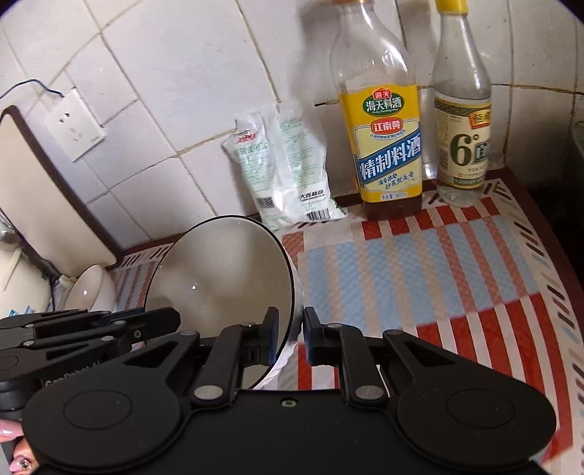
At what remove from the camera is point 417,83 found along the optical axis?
0.771 ft

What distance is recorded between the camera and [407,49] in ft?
0.676

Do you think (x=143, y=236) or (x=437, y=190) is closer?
(x=437, y=190)

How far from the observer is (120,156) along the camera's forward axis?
0.314 m

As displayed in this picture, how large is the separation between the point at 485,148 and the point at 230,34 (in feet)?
0.951

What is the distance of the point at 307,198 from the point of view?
309mm

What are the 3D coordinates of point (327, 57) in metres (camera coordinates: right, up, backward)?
(0.041, 0.202, -0.225)

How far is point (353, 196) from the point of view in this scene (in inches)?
13.99

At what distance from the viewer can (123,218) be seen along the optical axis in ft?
1.341

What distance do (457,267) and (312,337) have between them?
219 mm

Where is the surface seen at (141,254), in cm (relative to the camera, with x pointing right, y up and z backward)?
(-26.2, -0.1, -43.4)

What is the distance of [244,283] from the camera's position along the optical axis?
175 millimetres

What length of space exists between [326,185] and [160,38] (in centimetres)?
25.7

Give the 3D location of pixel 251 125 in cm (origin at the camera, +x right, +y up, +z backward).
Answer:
(-4.3, 14.7, -28.6)

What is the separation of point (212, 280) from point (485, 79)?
30.5 cm

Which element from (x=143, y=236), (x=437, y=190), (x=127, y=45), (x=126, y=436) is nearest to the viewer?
(x=126, y=436)

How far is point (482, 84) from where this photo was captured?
17.1 cm

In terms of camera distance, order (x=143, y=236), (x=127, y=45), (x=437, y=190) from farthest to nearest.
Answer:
1. (x=143, y=236)
2. (x=437, y=190)
3. (x=127, y=45)

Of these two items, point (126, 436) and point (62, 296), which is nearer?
point (126, 436)

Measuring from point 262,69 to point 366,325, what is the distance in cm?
28.0

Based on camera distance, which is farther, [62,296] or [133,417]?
[62,296]

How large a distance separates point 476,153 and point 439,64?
100 mm

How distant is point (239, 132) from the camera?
0.294 m
